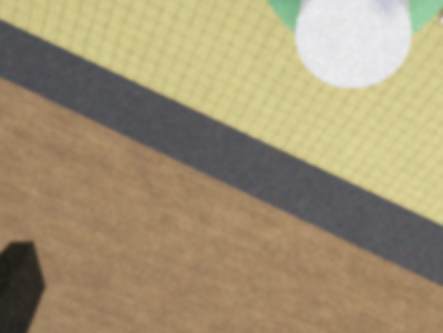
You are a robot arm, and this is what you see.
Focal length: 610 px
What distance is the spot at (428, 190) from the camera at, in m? 0.399 meters.
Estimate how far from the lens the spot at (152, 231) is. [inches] 63.3 inches.
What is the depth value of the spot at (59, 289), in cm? 184.5 centimeters.
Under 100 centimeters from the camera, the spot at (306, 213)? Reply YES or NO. YES.
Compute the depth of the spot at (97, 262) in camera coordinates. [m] 1.730 meters.
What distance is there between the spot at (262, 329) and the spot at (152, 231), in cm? 48.6 centimeters.
